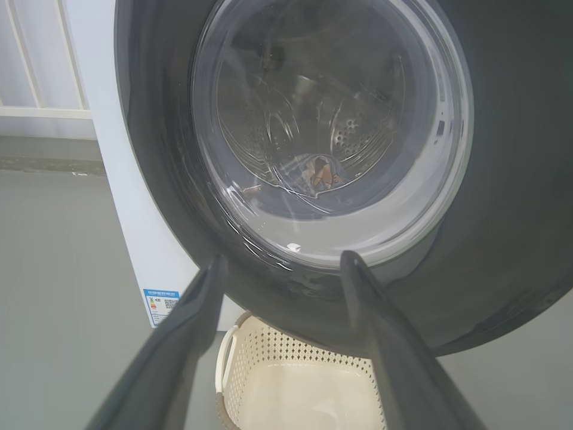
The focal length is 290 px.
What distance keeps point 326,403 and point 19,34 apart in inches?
56.14

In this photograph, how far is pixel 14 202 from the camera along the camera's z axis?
37.58 inches

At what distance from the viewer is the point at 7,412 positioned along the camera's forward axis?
1.497 ft

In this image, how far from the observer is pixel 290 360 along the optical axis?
564 millimetres

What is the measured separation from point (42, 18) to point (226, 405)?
4.174 feet

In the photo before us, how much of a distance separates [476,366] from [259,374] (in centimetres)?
43.3

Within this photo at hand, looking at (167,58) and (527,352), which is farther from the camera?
(527,352)

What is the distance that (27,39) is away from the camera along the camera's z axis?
3.060 feet

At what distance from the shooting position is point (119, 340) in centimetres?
58.0

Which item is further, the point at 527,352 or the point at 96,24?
the point at 527,352

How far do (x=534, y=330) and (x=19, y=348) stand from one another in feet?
3.631

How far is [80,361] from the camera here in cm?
54.3

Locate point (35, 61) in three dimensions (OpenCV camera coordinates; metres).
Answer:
(-0.892, -0.544, 0.976)

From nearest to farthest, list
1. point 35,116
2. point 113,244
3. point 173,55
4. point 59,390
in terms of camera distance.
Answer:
1. point 173,55
2. point 59,390
3. point 113,244
4. point 35,116

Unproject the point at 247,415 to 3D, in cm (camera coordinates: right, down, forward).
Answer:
(-6.5, 33.5, 48.0)

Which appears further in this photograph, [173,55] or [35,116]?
[35,116]

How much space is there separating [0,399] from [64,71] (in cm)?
102.9

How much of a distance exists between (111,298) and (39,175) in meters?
0.790

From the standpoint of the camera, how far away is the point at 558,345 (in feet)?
2.010

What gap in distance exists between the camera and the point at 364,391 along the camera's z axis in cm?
52.7

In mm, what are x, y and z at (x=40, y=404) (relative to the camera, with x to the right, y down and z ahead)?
(-417, 321, 474)

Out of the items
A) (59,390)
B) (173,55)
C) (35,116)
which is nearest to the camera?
(173,55)

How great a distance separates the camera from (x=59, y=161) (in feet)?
3.554
